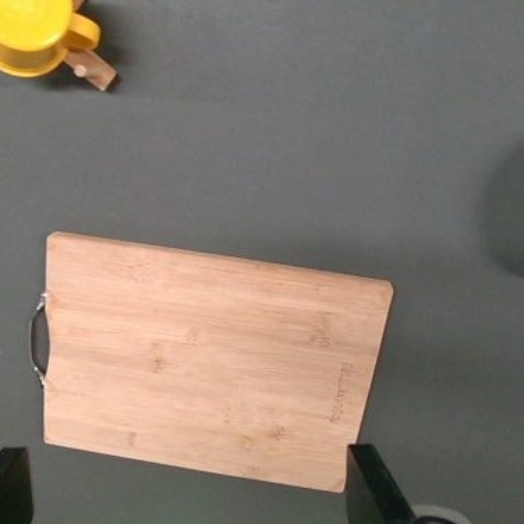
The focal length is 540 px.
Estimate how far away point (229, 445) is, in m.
0.569
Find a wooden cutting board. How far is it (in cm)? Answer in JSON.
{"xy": [199, 361], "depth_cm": 54.1}
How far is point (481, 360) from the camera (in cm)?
52.5
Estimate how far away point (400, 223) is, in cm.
49.2
